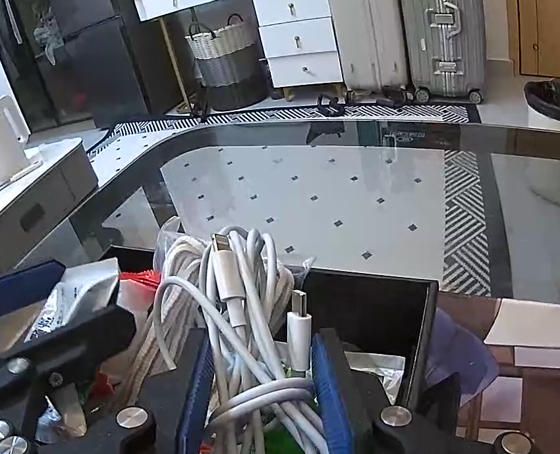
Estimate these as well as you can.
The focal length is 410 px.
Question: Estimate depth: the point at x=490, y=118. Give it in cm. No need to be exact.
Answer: Approximately 143 centimeters.

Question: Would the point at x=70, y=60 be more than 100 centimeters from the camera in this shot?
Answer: Yep.

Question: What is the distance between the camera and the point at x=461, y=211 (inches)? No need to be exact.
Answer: Approximately 12 inches.

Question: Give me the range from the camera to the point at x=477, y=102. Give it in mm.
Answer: Approximately 1552 millimeters.

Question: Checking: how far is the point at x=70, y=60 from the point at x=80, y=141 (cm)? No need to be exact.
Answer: Approximately 152 centimeters.

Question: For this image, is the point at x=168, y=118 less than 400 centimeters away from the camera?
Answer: Yep.

